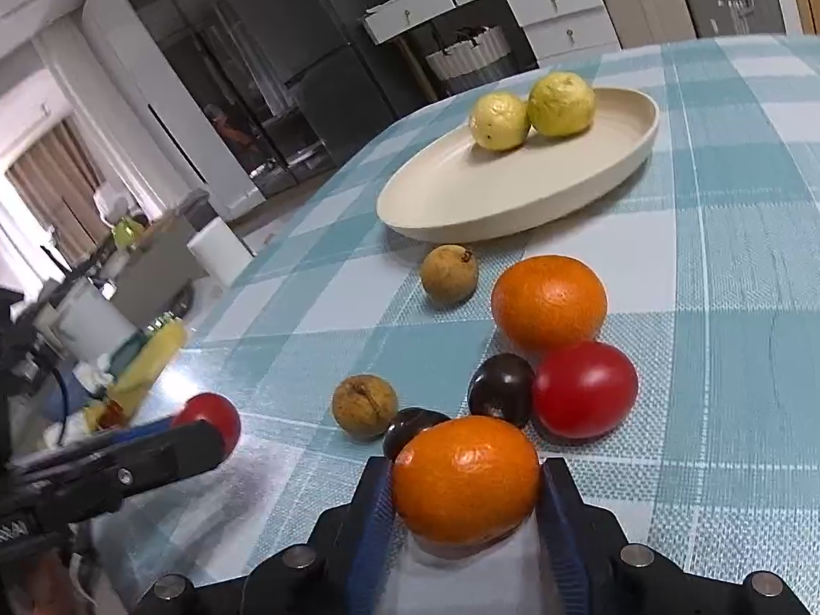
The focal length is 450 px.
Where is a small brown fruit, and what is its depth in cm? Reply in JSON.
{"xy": [365, 403], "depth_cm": 16.2}
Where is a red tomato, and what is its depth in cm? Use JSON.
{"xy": [588, 383], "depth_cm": 11.9}
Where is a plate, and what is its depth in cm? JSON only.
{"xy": [458, 193], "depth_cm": 28.4}
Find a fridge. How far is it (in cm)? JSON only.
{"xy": [300, 28], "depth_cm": 146.4}
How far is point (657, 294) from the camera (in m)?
0.16
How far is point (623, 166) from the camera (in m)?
0.19
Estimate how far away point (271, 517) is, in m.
0.17
